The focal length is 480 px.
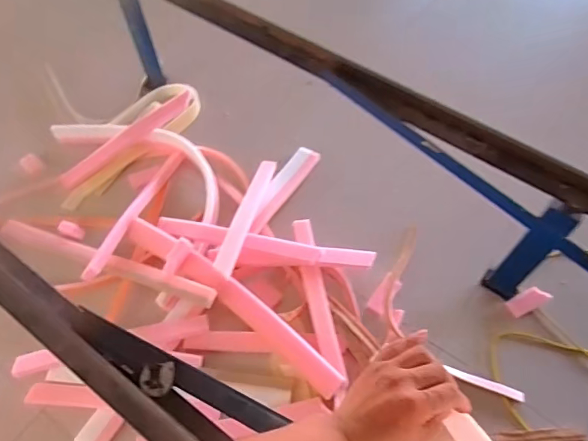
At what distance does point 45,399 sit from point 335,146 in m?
1.15

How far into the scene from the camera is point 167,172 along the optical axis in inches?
63.47

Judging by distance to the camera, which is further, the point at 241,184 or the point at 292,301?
the point at 241,184

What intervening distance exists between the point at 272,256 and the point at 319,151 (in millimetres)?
445

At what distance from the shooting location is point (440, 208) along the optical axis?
4.661 feet

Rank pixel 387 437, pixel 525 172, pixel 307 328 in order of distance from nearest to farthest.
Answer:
pixel 387 437
pixel 525 172
pixel 307 328

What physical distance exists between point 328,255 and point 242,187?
385mm

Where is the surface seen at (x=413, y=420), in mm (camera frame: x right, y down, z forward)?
(108, 182, 437)

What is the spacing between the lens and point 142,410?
0.80m

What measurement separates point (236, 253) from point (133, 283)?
1.052 feet

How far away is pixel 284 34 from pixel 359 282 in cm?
77.6

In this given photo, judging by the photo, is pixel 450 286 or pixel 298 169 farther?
pixel 298 169

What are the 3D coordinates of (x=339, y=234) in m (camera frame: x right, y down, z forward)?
(0.156, 0.048, 1.634)

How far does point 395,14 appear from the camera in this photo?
2.68 meters

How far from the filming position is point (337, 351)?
1312mm

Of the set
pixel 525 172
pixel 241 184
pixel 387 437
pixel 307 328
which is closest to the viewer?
pixel 387 437

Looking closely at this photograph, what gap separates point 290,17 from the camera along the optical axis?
1.77 m

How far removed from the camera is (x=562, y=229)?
3.585 feet

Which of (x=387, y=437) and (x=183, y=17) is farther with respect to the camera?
(x=183, y=17)

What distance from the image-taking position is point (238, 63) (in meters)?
1.73

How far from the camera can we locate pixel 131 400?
800mm

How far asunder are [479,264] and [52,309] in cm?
112.7

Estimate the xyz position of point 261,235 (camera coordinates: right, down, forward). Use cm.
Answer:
(-9.9, 4.5, 145.5)
